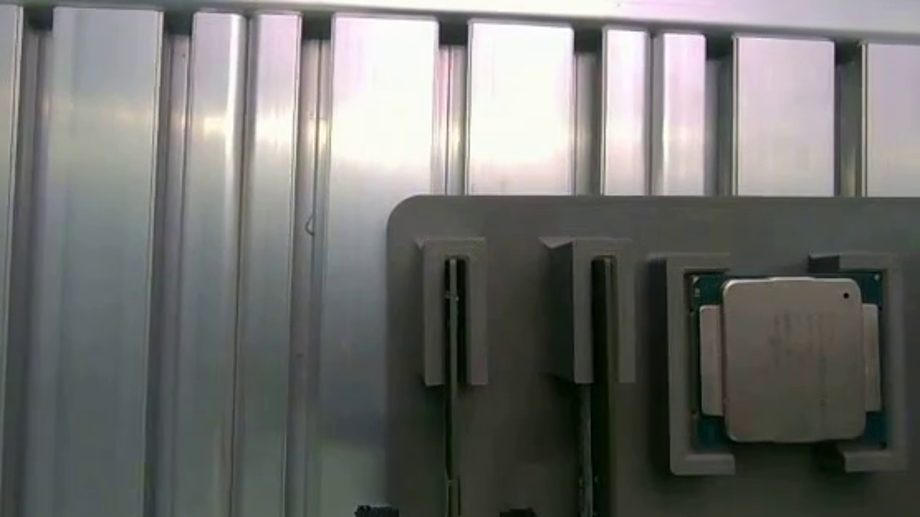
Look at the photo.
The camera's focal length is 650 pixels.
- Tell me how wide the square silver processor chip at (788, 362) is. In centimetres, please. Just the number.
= 3.8
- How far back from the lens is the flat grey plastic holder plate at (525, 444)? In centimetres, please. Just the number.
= 17.8
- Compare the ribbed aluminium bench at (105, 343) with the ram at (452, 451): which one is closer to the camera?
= ram
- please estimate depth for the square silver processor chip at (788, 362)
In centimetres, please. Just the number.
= 16.8
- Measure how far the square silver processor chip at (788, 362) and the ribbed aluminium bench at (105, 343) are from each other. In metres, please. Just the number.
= 0.185
